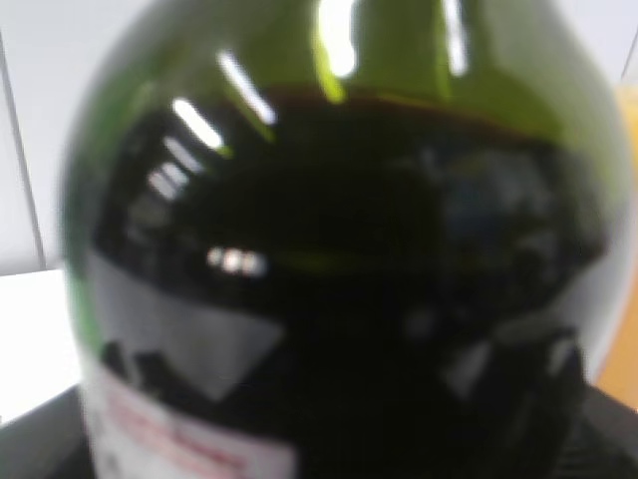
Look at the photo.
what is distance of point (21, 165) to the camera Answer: approx. 0.255 m
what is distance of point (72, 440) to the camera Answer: approx. 0.069 m
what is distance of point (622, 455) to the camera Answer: approx. 0.067 m
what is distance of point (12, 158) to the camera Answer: approx. 0.251 m
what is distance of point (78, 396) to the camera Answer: approx. 0.082 m
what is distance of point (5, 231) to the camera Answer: approx. 0.263 m
